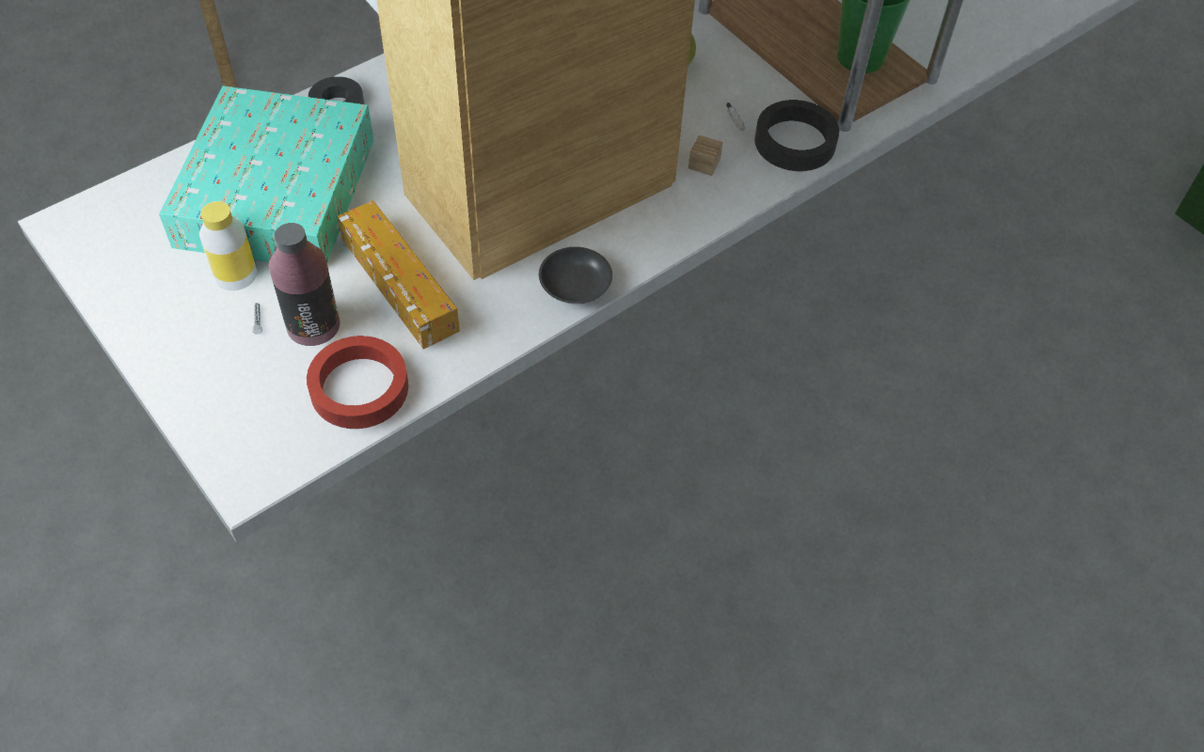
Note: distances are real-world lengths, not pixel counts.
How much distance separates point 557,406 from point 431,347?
36.97 inches

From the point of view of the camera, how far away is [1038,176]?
265.0 centimetres

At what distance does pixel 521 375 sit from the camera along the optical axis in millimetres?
2308

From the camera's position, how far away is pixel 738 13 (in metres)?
1.665

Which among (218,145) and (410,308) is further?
(218,145)

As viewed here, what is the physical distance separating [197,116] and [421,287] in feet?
5.168

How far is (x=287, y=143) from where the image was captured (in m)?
1.433

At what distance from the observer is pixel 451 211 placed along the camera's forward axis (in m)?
1.351

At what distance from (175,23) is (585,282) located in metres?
1.879

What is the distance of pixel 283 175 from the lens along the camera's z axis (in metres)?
1.403

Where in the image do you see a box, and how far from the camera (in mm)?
(399, 274), 1345 mm

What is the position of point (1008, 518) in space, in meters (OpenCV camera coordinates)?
(0.702, 0.246, 2.161)

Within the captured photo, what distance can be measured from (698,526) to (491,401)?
44.3 centimetres

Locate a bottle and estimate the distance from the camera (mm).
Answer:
(303,287), 1259 mm

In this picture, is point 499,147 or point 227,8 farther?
point 227,8

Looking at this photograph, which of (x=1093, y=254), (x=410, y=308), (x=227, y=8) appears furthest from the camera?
(x=227, y=8)

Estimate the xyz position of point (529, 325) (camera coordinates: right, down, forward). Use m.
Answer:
(-0.079, -0.055, 1.362)

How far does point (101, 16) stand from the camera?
9.391ft

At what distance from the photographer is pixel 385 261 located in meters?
1.355
